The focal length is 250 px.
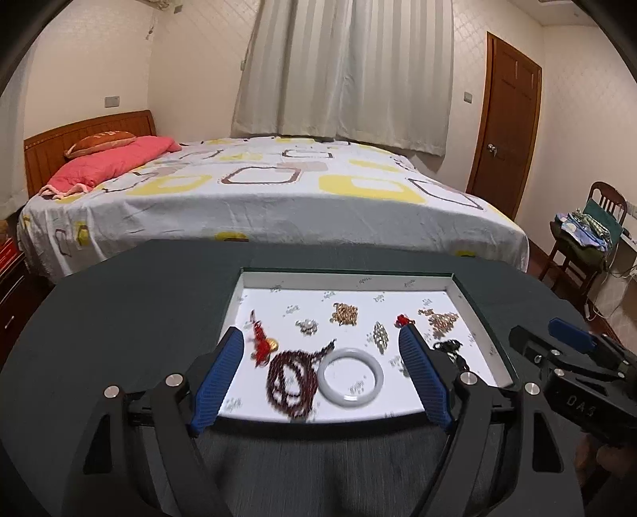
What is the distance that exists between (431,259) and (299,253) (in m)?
0.283

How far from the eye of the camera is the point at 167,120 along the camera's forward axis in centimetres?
148.3

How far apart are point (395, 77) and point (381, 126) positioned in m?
0.435

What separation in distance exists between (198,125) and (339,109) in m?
1.134

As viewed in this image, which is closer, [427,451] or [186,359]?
[427,451]

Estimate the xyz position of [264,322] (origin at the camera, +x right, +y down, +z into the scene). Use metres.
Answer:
(-0.071, 0.069, 0.293)

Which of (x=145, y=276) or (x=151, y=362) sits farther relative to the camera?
(x=145, y=276)

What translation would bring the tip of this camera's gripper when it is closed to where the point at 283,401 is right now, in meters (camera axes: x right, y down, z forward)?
(-0.036, 0.094, 0.075)

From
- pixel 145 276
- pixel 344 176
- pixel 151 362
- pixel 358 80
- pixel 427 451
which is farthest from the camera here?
pixel 358 80

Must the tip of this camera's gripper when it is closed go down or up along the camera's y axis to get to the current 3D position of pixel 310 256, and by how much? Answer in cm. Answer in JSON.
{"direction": "up", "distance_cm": 5.5}

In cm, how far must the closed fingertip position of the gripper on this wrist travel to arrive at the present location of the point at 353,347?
15.8

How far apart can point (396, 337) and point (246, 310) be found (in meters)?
0.195

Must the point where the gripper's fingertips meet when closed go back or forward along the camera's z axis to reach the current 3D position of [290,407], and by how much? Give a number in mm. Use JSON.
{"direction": "forward", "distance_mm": 71}

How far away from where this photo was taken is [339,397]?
21.0 cm

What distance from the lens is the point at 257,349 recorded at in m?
0.255

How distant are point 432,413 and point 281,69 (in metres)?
1.973

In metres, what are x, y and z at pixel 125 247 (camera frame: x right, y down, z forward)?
(-0.533, -0.052, 0.505)

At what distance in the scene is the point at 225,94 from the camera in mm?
1440

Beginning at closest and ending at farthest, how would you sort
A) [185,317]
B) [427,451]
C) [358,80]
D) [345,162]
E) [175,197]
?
[427,451] < [185,317] < [175,197] < [345,162] < [358,80]

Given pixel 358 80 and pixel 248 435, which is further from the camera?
pixel 358 80

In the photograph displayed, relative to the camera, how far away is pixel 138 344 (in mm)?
236

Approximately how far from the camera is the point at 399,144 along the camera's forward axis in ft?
5.315

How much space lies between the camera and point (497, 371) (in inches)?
8.86

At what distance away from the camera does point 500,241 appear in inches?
21.34

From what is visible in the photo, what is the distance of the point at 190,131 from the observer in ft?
5.152

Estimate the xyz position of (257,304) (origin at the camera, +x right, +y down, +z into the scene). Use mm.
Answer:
(-87, 50, 319)

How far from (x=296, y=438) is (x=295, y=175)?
63.4 centimetres
